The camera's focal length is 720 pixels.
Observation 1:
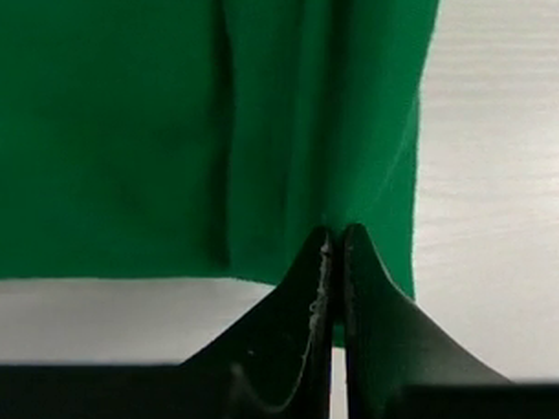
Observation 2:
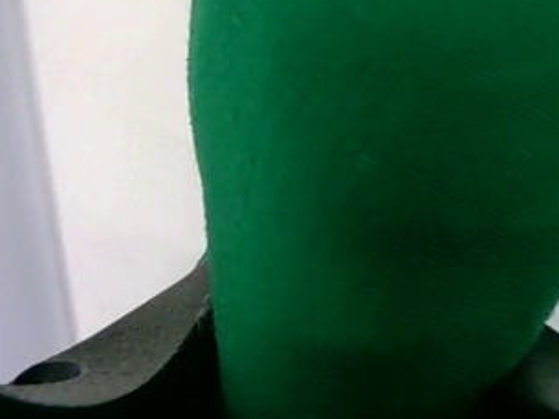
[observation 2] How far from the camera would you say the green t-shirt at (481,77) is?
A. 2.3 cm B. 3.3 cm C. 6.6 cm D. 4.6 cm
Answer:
C
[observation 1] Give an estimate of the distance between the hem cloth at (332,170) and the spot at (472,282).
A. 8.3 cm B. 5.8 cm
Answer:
A
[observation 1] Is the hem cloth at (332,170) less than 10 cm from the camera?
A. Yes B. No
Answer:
B
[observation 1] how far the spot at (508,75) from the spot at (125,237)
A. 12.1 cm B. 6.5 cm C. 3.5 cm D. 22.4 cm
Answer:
A
